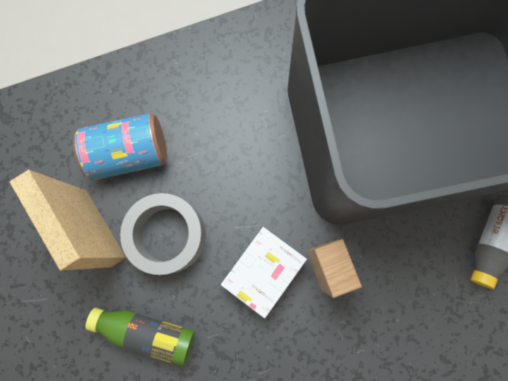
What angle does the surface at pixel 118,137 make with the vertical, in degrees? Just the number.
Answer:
87
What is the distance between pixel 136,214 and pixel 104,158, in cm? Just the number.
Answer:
8
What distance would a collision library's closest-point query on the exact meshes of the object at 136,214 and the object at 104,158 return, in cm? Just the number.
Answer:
4
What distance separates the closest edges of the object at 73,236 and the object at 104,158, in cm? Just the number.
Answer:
2
